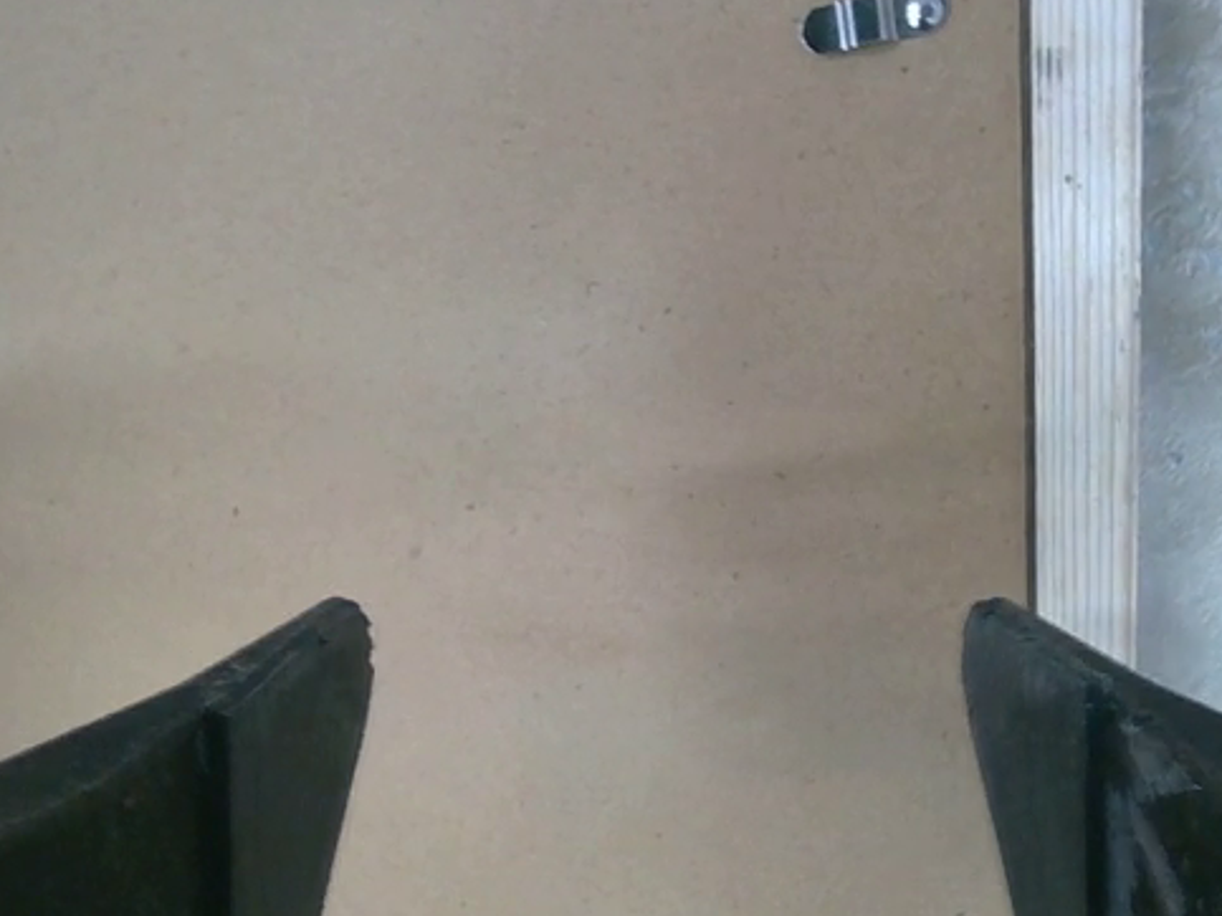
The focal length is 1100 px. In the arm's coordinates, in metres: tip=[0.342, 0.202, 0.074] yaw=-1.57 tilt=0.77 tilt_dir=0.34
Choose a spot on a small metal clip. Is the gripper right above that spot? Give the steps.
Small metal clip: pixel (884, 16)
Going straight down, the gripper lands at: (770, 533)
Error right in the picture ≈ 0.019 m
Error up in the picture ≈ 0.089 m
Picture right, in the arm's axes = (cos(yaw), sin(yaw)) = (cos(-1.57), sin(-1.57)) = (0.001, -1.000)
Picture up, in the arm's axes = (-sin(yaw), cos(yaw)) = (1.000, 0.001)
Move = error right × picture right + error up × picture up = 0.019 × (0.001, -1.000) + 0.089 × (1.000, 0.001) = (0.089, -0.019) m
New position = tip + move = (0.342, 0.202) + (0.089, -0.019) = (0.431, 0.183) m
Distance to move = √(0.089² + (-0.019)²) = 0.091 m
Lined up (within 0.02 m)? 0.091 ≥ 0.02, so no
